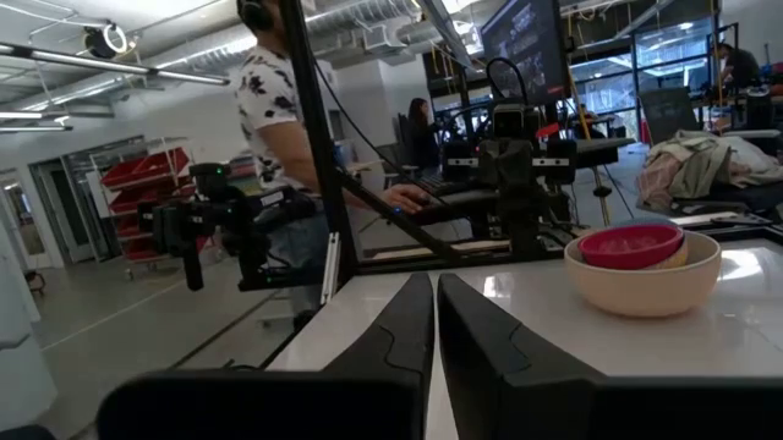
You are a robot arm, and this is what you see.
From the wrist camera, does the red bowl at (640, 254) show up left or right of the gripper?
right
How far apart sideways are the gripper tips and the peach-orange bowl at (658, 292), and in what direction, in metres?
right by 0.281
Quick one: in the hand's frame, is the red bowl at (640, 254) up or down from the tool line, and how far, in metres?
down by 0.140
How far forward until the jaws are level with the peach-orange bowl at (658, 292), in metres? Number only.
0.284
